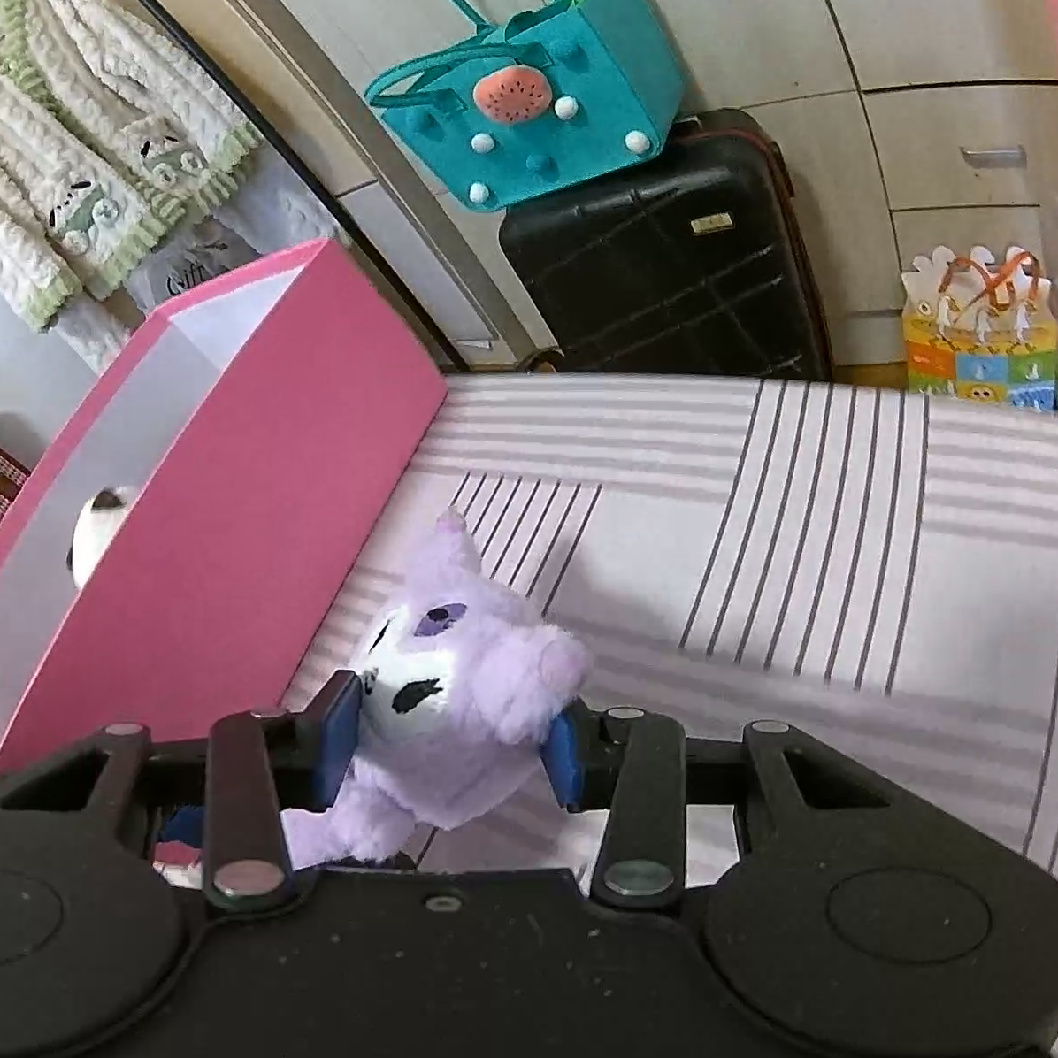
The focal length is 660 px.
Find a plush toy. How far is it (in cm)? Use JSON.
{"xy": [465, 674], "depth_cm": 13.0}
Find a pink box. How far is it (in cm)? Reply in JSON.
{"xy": [269, 406], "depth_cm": 27.1}
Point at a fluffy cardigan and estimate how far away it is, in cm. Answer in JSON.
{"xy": [57, 126], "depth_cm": 81.4}
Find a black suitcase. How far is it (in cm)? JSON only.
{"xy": [671, 263], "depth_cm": 69.5}
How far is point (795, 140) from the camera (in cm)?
66.1
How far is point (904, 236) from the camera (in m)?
0.693
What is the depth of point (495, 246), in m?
1.051
